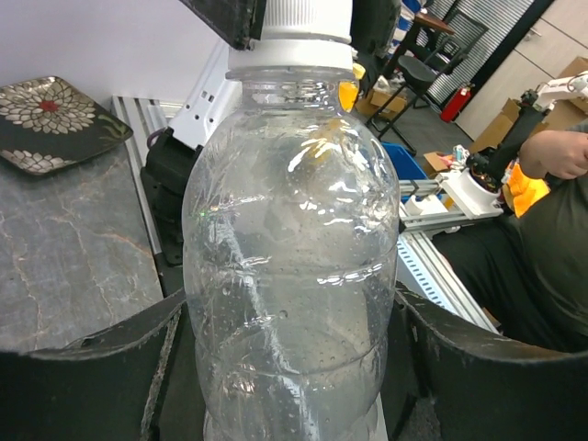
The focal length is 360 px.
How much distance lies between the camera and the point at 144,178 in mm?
590

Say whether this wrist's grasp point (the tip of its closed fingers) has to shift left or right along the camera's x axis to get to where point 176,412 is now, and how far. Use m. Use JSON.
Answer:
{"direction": "left", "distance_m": 0.026}

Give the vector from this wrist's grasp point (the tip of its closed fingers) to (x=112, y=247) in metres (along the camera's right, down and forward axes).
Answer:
(-0.258, 0.017, 0.348)

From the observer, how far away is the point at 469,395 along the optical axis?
0.057m

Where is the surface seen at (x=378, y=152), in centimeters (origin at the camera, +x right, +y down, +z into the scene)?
(2.0, -1.7, 9.1)

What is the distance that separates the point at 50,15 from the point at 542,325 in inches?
51.97

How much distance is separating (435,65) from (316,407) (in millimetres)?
3842

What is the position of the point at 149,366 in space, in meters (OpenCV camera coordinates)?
(-0.028, 0.027, 0.066)

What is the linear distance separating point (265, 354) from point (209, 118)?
0.416 metres

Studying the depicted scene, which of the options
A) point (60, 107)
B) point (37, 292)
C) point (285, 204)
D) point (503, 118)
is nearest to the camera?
point (285, 204)

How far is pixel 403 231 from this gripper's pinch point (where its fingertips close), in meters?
0.685

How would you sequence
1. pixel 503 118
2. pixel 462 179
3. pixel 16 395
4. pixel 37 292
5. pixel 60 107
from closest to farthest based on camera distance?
pixel 16 395 → pixel 37 292 → pixel 60 107 → pixel 462 179 → pixel 503 118

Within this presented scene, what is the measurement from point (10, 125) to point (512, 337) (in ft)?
4.209

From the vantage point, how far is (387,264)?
87 mm

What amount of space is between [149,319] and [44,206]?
52.1 cm

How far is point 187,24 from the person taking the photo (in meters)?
0.663

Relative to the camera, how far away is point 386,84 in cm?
313.9

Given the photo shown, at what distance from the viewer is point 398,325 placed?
0.095m

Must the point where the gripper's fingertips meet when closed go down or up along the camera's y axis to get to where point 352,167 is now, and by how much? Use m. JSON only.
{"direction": "up", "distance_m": 0.031}

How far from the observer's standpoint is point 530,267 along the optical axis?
0.968 m

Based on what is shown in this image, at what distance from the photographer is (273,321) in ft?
0.262

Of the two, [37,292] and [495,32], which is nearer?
[37,292]

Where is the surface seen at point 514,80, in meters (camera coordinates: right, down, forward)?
(2.041, -1.345, 3.386)

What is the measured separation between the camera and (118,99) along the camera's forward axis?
707 mm

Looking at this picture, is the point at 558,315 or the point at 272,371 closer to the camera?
the point at 272,371

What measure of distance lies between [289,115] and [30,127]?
649mm

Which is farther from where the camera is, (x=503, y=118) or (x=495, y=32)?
(x=495, y=32)
